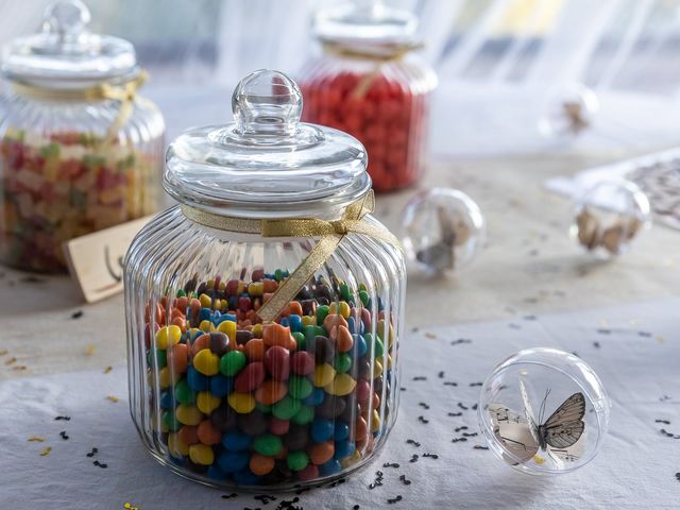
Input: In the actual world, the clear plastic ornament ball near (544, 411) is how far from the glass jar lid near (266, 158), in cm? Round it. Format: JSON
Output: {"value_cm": 18}
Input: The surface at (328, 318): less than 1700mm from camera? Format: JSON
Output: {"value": true}
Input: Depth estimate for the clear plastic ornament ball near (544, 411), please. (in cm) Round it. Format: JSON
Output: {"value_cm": 74}
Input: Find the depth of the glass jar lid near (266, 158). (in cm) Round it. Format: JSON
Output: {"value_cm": 71}
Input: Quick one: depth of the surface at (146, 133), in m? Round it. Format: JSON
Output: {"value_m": 0.99}
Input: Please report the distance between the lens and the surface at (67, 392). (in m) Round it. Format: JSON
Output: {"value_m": 0.83}
